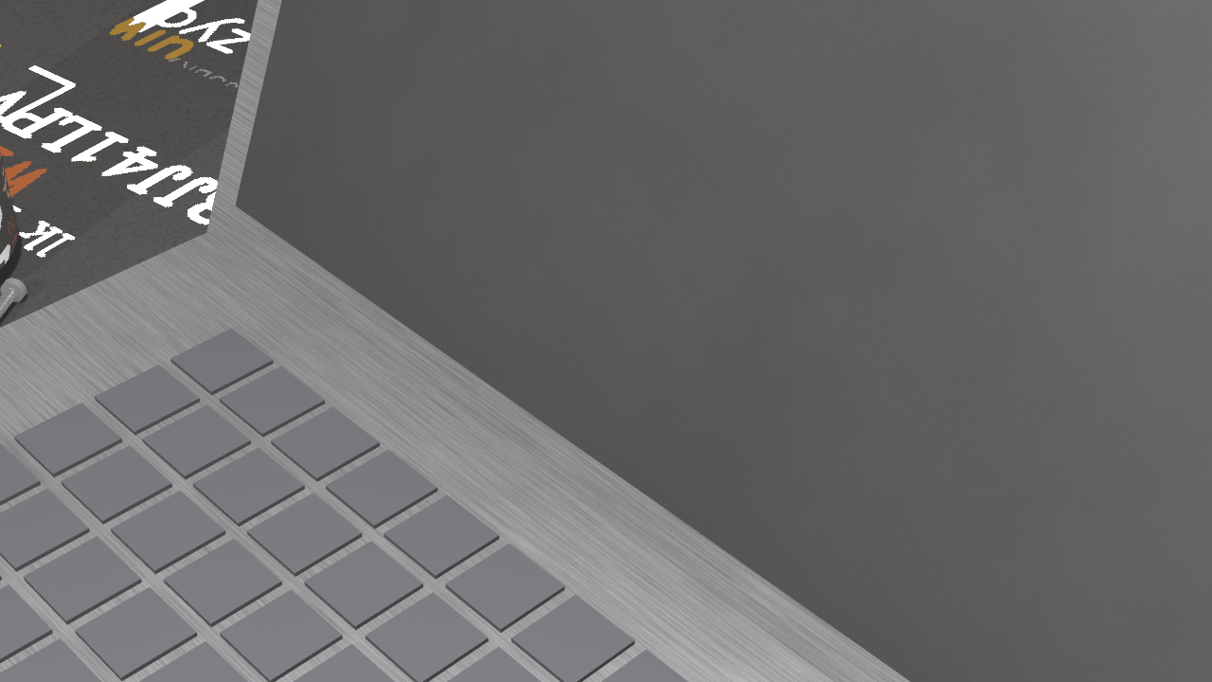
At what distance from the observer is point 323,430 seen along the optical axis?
0.377 m

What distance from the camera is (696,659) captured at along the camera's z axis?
1.075 feet

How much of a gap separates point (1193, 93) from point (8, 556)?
23.1 centimetres

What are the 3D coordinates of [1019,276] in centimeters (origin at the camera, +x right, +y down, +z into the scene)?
(6.7, -1.0, 29.1)

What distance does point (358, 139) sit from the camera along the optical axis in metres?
0.398

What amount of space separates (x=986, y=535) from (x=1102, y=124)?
0.230 ft

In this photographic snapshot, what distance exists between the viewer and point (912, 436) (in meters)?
0.308

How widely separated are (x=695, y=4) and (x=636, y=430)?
0.269ft

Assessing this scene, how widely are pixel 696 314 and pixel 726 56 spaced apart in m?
0.048

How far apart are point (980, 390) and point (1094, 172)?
1.61 inches

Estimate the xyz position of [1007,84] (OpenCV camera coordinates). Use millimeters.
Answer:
(65, -41, 290)

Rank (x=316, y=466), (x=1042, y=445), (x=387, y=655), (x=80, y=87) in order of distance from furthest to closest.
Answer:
(x=80, y=87) > (x=316, y=466) > (x=387, y=655) > (x=1042, y=445)

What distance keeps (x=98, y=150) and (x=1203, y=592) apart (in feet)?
1.070

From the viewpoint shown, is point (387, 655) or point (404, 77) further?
point (404, 77)

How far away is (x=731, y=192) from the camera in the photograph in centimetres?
32.9

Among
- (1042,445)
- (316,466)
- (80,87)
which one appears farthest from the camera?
(80,87)

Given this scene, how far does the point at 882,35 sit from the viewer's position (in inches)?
12.01

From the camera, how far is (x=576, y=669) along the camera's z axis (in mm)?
325

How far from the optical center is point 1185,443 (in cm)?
27.5

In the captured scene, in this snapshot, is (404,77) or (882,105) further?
(404,77)

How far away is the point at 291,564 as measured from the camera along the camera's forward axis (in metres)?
0.346

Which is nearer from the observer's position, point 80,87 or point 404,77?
point 404,77

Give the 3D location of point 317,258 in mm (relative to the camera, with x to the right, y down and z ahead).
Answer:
(-66, -19, 411)
